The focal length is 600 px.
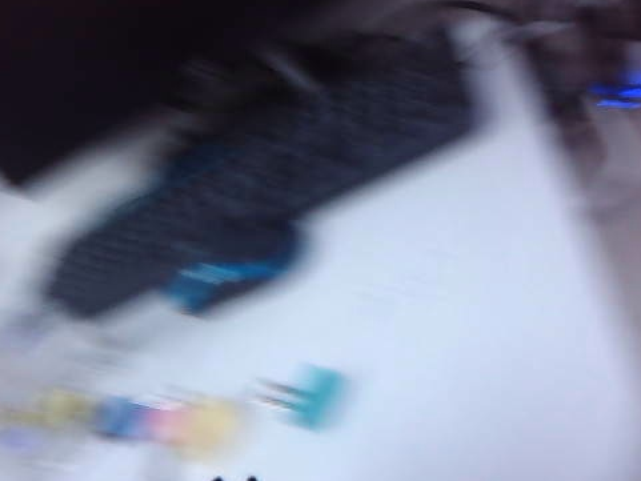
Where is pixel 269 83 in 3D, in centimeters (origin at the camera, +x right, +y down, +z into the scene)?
(-4.9, -15.1, 58.1)

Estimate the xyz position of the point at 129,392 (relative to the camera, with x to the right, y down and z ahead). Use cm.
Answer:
(-11.7, 9.3, 36.6)

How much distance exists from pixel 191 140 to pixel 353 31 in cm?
18.7

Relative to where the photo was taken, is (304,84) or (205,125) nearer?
(304,84)

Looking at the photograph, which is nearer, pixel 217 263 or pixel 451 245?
pixel 451 245

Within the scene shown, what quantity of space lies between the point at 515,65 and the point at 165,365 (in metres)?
0.30

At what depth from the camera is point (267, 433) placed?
0.27 metres

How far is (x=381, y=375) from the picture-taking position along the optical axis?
0.852 ft

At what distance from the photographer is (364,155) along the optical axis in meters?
0.39

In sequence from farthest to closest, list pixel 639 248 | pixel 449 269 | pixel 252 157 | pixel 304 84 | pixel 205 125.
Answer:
pixel 205 125 → pixel 304 84 → pixel 252 157 → pixel 639 248 → pixel 449 269

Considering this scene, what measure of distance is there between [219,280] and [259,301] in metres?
0.03

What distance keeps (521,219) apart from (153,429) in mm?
211

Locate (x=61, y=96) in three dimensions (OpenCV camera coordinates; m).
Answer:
(-0.233, -0.130, 0.541)

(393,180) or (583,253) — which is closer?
(583,253)

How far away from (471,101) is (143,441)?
0.872ft

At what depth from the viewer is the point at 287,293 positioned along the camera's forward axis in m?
0.35

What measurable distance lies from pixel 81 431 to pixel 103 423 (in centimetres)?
1.8

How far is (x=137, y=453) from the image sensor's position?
0.31m

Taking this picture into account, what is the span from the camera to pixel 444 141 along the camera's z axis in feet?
1.20

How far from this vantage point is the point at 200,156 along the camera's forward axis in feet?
1.76

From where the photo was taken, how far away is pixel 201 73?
0.51 meters

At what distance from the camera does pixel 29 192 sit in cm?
61.8

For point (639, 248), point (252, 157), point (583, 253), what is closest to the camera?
point (583, 253)
